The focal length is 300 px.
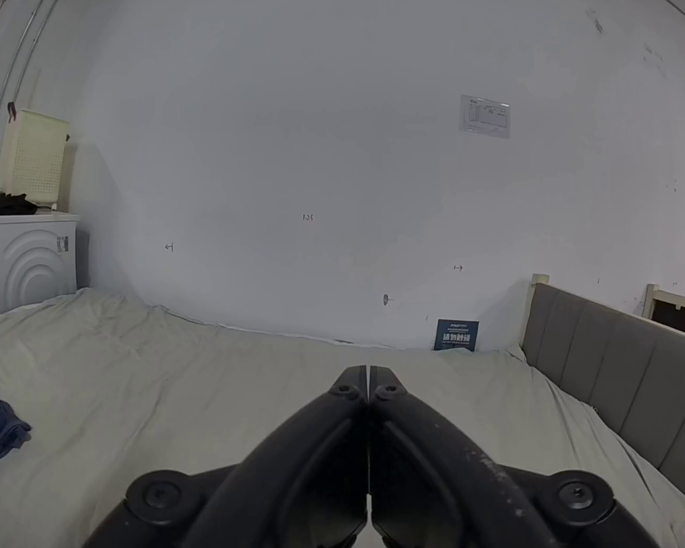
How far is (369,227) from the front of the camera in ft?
3.742

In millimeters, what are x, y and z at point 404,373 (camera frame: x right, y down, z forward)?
(189, 319, 908)

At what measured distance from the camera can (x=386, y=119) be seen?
3.498ft

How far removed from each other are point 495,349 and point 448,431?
4.026ft

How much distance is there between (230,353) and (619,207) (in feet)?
5.886

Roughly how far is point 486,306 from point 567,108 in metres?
1.005

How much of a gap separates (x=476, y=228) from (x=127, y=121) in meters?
1.772

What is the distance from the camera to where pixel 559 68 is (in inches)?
36.38

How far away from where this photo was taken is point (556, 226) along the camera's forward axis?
106.1cm

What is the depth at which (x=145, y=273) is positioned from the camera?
1269 mm

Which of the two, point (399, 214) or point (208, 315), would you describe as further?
point (208, 315)

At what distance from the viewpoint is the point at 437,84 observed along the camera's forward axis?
1.017 metres

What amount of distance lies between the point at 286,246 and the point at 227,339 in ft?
1.400

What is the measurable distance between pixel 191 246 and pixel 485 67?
151.4 cm

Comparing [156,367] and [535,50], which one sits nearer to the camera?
[156,367]

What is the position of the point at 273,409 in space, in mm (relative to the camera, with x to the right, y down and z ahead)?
(-166, 323, 663)

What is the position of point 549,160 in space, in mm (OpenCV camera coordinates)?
(893, -475, 1018)

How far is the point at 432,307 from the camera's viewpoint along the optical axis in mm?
1164

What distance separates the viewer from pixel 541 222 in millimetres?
1067

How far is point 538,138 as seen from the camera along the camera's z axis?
1.008 meters

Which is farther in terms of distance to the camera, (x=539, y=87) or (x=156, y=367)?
(x=539, y=87)
